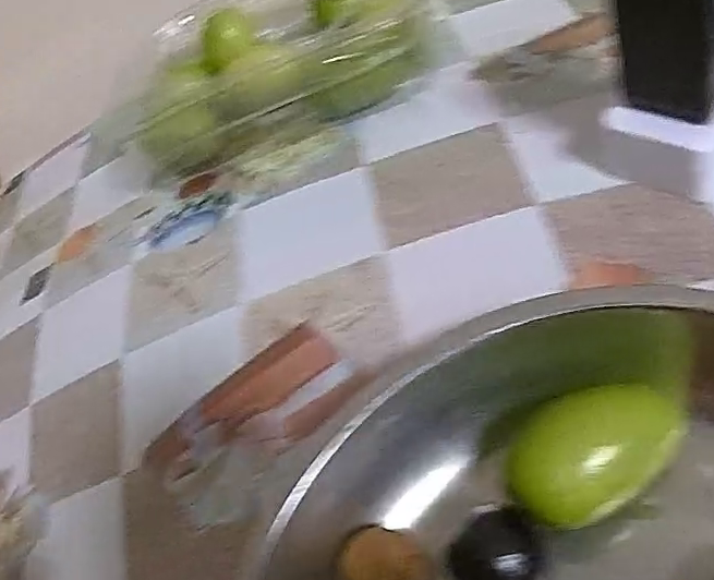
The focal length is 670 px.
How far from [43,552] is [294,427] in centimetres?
13.6

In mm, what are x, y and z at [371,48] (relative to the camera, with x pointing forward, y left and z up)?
(313, -3, 119)

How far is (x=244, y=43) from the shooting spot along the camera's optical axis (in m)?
0.392

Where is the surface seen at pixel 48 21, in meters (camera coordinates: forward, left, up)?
(0.426, 0.225, 0.209)

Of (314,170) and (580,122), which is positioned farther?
(314,170)

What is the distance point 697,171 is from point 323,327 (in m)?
0.158

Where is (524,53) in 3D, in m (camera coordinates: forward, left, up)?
(0.335, -0.082, 0.130)

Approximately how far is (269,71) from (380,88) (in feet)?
0.187

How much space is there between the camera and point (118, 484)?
0.265 m

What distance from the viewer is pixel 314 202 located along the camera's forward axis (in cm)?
31.6

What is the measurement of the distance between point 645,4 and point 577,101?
9.9cm

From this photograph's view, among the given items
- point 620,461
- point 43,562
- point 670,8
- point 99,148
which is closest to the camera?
point 620,461

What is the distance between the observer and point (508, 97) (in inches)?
12.42

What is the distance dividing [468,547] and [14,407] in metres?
0.265

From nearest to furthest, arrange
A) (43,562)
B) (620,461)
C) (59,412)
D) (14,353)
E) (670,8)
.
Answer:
(620,461), (670,8), (43,562), (59,412), (14,353)

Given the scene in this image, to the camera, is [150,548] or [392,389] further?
[150,548]

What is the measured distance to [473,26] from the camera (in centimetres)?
36.8

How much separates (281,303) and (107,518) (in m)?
0.116

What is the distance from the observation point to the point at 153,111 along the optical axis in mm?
343

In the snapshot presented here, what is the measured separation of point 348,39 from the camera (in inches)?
11.94

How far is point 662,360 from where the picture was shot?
190mm

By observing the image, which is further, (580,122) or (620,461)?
(580,122)

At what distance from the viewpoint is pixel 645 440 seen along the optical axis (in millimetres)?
168
